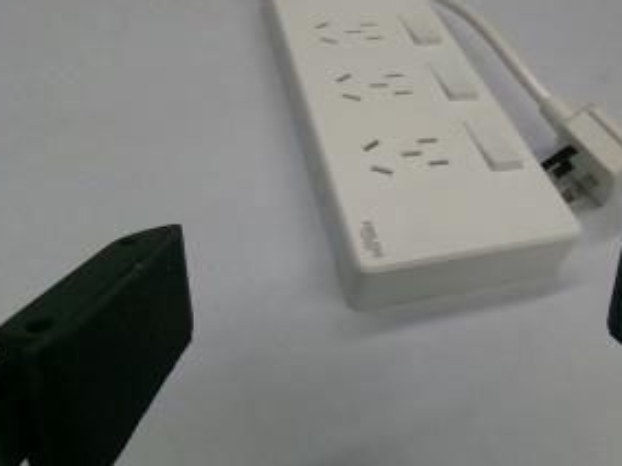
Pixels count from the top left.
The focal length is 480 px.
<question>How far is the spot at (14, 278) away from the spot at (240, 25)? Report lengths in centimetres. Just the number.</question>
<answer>18.2</answer>
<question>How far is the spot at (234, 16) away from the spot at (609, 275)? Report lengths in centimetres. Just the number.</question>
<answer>24.3</answer>
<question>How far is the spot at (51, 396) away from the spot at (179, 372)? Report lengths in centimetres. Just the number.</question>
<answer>9.2</answer>
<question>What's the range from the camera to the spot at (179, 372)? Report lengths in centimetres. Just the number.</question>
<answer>15.3</answer>
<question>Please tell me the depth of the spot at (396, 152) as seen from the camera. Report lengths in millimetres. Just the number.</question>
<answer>183</answer>
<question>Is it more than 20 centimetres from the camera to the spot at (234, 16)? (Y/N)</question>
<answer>Y</answer>
